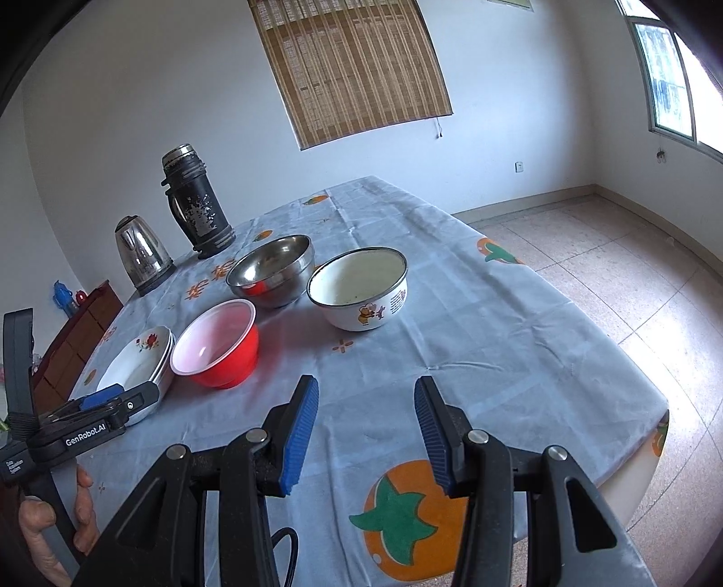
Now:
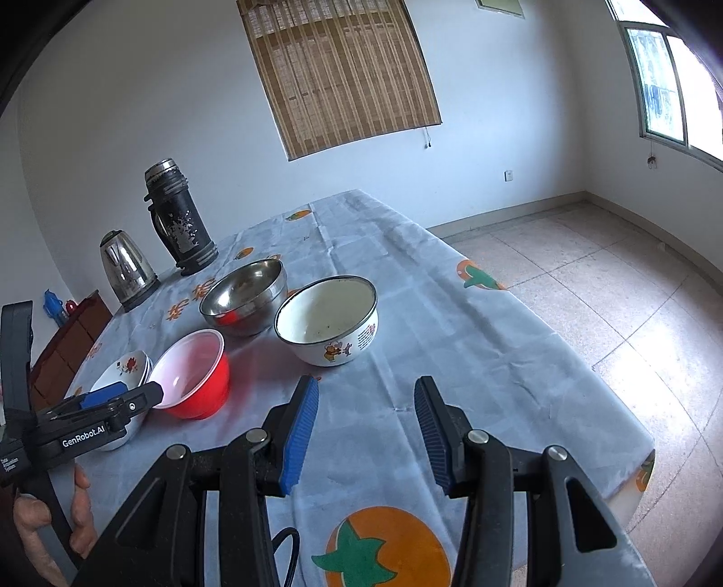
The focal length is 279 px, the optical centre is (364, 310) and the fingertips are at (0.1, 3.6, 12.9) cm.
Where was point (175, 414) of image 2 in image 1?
[202, 382]
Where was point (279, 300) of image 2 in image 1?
[307, 273]
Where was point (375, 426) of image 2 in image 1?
[409, 385]
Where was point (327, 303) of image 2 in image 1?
[358, 272]
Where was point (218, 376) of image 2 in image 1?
[248, 345]
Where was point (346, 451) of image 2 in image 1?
[382, 409]
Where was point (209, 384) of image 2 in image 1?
[238, 352]
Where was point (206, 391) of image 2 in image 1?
[235, 359]
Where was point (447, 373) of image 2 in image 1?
[474, 335]
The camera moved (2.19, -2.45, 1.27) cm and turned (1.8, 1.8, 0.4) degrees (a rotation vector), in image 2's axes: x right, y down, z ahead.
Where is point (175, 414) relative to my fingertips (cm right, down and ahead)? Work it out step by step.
Match in image 1: (202, 382)
Lens distortion: too large to triangulate
Depth ≈ 22.1 cm
Right of the camera ≈ -19.2 cm
Down from the camera ≈ 10.6 cm
From the fingertips = (right, down, depth) − fingertips = (-19.2, 10.6, 22.1) − (0.1, 3.6, 12.9) = (-19.3, 7.0, 9.2) cm
Is that point where the fingertips would close? no
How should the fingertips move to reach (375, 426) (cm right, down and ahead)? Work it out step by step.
Match in image 1: (409, 385)
Lens distortion: too large to triangulate
Depth ≈ 20.7 cm
Right of the camera ≈ 0.9 cm
Down from the camera ≈ 9.2 cm
From the fingertips = (right, down, depth) − fingertips = (0.9, 9.2, 20.7) − (0.1, 3.6, 12.9) = (0.8, 5.6, 7.8) cm
Is that point where the fingertips would close? no
